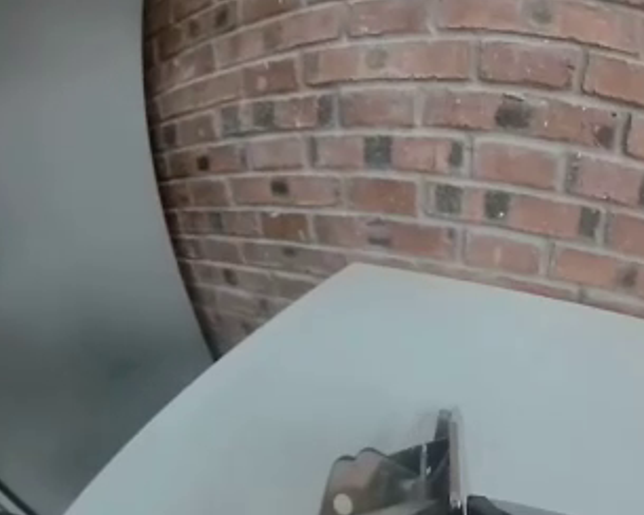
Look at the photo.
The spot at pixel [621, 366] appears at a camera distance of 20.9 cm.
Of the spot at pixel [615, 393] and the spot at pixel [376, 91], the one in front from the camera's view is the spot at pixel [615, 393].
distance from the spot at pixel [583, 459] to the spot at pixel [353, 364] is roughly 21.7 cm
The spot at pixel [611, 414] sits 16.3 cm from the camera.
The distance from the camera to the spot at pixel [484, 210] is 38.2 cm.
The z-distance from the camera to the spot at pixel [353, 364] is 29.4 cm.
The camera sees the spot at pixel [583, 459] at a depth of 13.8 cm.
